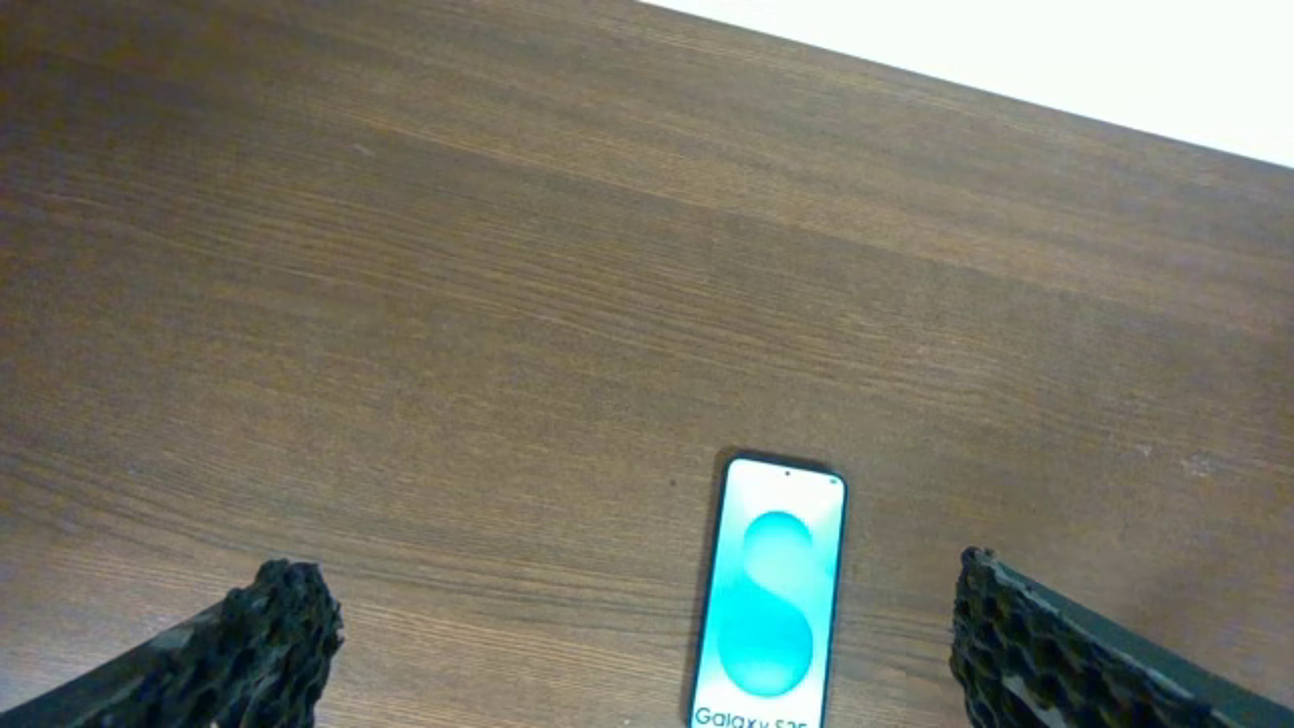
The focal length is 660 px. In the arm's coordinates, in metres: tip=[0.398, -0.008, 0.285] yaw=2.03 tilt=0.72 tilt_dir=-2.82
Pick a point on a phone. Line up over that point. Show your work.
Phone: pixel (779, 532)
Spot straight below the gripper: (583, 553)
Offset right in the image ≈ 0.115 m
Offset up in the image ≈ 0.011 m
Image right, in the arm's axes = (cos(yaw), sin(yaw)) = (cos(2.03), sin(2.03)) = (-0.443, 0.896)
Image up, in the arm's axes = (-sin(yaw), cos(yaw)) = (-0.896, -0.443)
Move = offset right · image right + offset up · image up = 0.115 · (-0.443, 0.896) + 0.011 · (-0.896, -0.443) = (-0.061, 0.098) m
Target = tip + move = (0.398, -0.008) + (-0.061, 0.098) = (0.337, 0.090) m
Length of the move = √((-0.061)² + 0.098²) = 0.115 m
Already lined up (within 0.02 m)? 0.115 ≥ 0.02, so no
